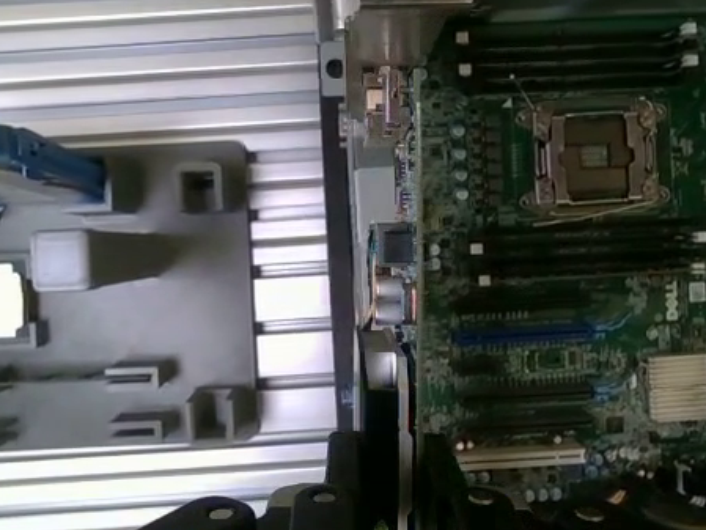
- From this vantage point, how far off is the point at [109, 115]?
- 42.6 centimetres.
- Does the point at [241, 433] sit beyond the 30 centimetres mark from the camera? (Y/N)
- Y.
- please estimate depth for the point at [453, 477]
- 12.8 centimetres.
- Please tell me the depth of the point at [549, 147] as seen from the camera.
- 40.9 centimetres.
- need distance the point at [129, 36] to the point at [241, 433]
- 28.3 centimetres.
- How distant is the point at [109, 115] from the point at [549, 147]?
- 30.0 centimetres.
- Tell me if the point at [129, 36] is beyond 30 centimetres from the camera. (Y/N)
- Y.
- What's the range from the camera to the point at [169, 474]?
- 43.6 centimetres.
